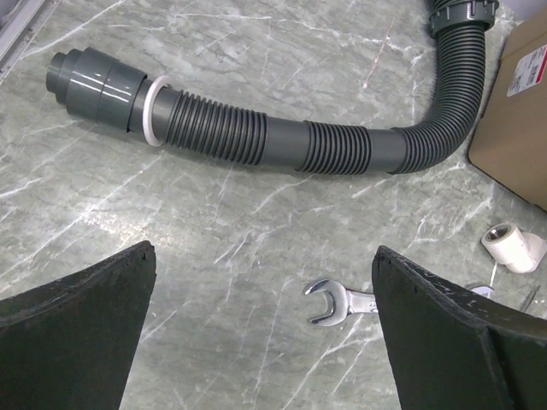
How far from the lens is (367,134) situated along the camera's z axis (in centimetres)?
33.4

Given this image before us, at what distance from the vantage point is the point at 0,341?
6.6 centimetres

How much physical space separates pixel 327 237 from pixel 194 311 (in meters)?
0.139

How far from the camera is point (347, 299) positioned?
0.342 meters

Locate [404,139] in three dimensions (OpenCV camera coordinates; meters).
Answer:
(0.124, -0.061, 0.345)

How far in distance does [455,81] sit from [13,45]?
0.413m

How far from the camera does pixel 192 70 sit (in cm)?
33.7

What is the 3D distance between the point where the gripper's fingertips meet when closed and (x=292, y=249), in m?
0.194

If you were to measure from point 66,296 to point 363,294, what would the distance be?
0.300 meters

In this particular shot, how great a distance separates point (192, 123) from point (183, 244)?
3.98 inches

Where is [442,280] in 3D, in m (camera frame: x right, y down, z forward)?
(0.049, 0.022, 0.106)

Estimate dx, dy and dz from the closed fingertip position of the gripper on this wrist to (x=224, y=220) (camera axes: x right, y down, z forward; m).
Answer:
(-0.039, -0.004, 0.177)

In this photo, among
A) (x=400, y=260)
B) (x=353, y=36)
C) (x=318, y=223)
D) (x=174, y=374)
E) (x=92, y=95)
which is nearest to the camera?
(x=400, y=260)

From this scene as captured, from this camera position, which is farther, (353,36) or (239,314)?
(353,36)

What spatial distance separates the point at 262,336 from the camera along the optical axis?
0.321m

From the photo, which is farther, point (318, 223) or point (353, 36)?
point (353, 36)

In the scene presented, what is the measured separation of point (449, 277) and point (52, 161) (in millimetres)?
392

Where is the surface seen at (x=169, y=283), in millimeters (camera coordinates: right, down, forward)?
(-86, 65, 305)

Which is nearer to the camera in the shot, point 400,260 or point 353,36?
point 400,260

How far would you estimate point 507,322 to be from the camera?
0.075 metres

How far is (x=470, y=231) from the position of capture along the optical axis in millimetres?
405

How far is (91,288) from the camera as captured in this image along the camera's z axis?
0.098 meters

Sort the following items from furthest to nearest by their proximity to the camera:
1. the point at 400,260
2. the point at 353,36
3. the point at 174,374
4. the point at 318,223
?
the point at 353,36 → the point at 318,223 → the point at 174,374 → the point at 400,260

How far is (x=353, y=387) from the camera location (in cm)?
33.9

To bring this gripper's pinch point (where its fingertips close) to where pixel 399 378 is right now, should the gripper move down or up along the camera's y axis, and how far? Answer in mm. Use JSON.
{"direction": "down", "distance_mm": 37}

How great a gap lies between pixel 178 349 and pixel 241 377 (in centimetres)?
5.9

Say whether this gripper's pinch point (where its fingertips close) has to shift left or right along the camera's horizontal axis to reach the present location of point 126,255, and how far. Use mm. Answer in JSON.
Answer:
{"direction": "left", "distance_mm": 45}
